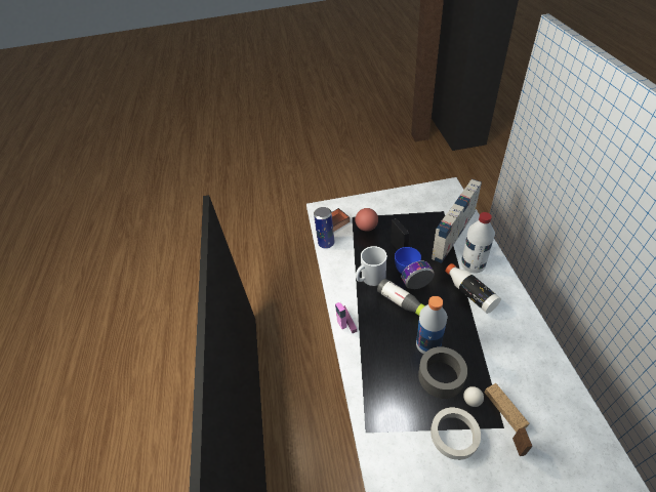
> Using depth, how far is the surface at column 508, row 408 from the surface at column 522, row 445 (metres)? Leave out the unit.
0.085
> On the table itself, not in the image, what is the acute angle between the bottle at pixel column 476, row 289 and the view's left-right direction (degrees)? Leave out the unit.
57
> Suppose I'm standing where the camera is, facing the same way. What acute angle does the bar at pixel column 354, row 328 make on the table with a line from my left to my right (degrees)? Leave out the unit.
69
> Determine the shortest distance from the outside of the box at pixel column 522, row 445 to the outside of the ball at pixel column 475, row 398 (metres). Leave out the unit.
0.086
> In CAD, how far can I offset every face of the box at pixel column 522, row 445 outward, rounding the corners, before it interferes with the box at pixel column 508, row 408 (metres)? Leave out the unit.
0.008
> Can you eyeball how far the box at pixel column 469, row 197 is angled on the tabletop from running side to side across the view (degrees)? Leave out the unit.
55
